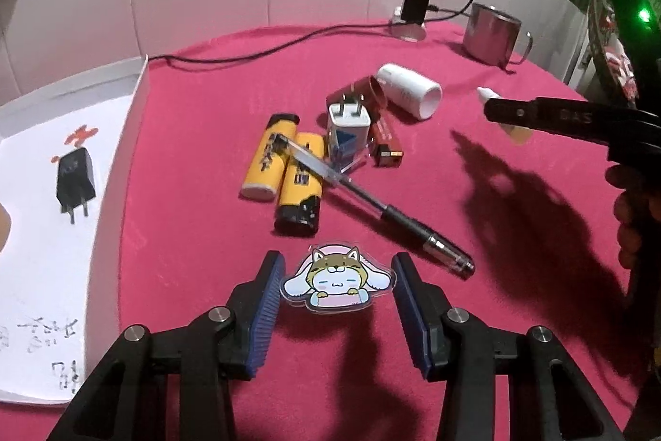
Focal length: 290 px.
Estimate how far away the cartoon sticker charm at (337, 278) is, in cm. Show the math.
Physical size ≈ 2.7 cm
Endpoints: (337, 243), (337, 313)
Apparent size = 313 - 243 = 70 px
Depth = focal length × physical size / apparent size = 290 × 2.7 / 70 = 11.2 cm
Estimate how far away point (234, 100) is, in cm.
25.0
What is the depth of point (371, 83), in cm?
21.7
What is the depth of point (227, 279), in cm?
13.8
